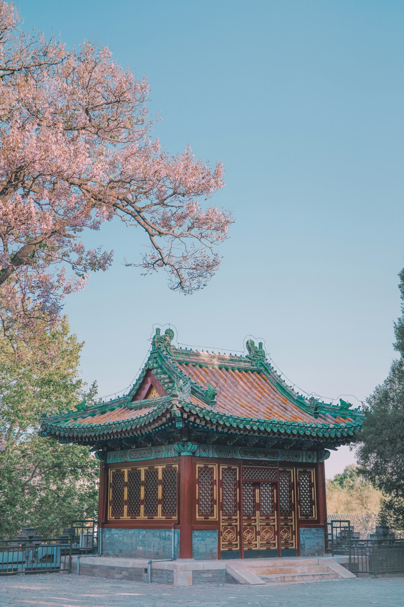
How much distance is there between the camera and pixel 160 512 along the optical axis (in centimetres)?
1789

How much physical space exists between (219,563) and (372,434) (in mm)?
5518

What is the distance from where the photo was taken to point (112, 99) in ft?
54.0

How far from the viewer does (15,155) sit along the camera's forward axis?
13617mm

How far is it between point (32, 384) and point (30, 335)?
16.9 meters

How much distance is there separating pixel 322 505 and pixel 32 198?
12.7 metres

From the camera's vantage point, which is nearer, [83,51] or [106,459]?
[83,51]

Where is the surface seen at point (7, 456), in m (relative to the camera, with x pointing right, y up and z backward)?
(-9.45, -7.43, -30.88)

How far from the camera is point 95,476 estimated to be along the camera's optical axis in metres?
32.5

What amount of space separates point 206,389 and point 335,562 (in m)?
6.26

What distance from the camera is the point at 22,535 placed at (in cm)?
2283

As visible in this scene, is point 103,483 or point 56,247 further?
point 103,483

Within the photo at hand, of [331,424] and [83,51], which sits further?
[331,424]

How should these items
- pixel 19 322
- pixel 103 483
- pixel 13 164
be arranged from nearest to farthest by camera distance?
pixel 13 164, pixel 19 322, pixel 103 483

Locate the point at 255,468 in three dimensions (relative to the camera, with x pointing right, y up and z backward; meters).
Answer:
(1.59, -4.88, -18.78)

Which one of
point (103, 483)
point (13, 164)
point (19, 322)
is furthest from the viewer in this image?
point (103, 483)

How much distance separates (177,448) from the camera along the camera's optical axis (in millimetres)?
17438

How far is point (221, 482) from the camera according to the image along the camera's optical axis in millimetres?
17906

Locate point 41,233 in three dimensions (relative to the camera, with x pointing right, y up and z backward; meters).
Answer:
(-3.67, 1.60, -14.55)

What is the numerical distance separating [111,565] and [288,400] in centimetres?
745

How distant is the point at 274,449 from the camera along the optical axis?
755 inches

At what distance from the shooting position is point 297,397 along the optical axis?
2064 centimetres

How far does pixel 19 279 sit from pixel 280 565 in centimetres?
1044
